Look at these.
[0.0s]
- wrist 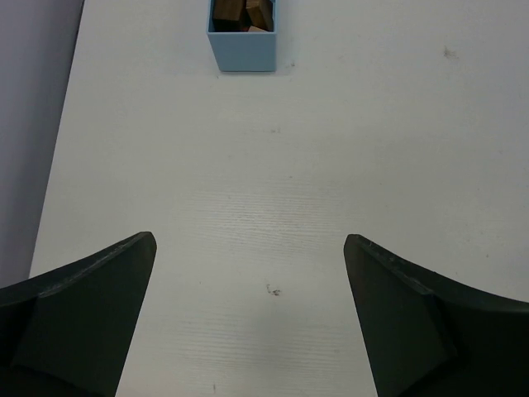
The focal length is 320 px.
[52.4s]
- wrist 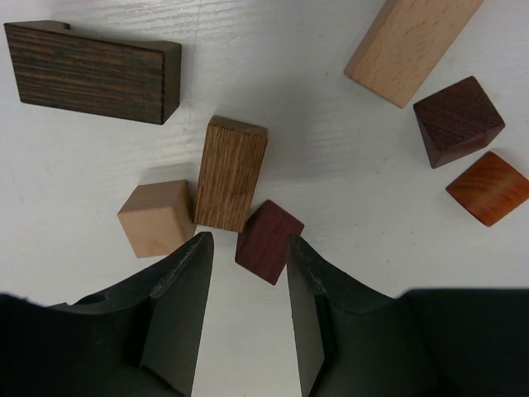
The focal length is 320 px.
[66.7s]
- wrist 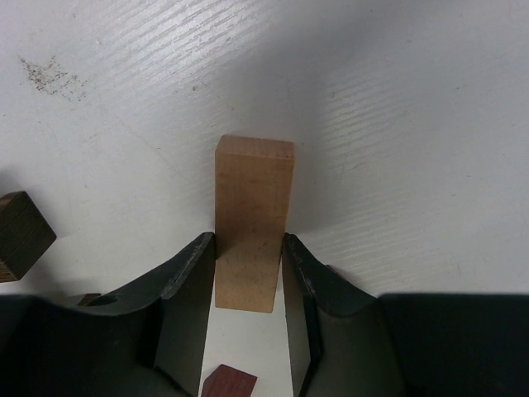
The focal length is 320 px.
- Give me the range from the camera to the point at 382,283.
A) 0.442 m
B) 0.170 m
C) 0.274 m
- B) 0.170 m
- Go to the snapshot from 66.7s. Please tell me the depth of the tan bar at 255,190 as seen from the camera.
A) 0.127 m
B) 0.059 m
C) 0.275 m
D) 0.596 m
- A) 0.127 m
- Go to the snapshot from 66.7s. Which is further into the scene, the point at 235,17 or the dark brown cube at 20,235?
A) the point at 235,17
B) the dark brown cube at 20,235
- B) the dark brown cube at 20,235
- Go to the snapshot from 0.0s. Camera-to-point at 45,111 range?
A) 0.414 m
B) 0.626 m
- A) 0.414 m
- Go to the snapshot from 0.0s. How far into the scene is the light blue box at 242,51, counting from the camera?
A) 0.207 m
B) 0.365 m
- B) 0.365 m
